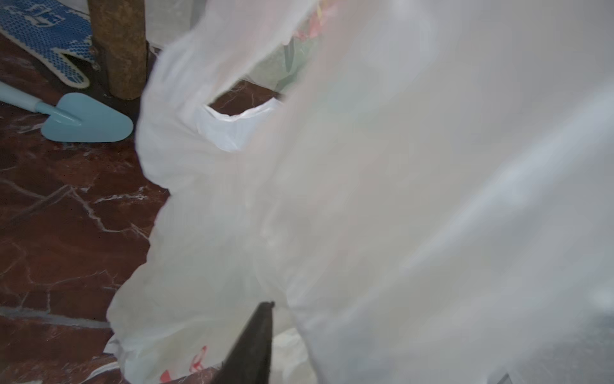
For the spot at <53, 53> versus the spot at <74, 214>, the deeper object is the spot at <53, 53>.
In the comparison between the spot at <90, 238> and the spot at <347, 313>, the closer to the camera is the spot at <347, 313>.
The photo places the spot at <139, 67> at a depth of 30.5 cm.
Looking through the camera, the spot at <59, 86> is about 29.7 cm away.
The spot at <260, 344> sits 7.0 cm from the camera.
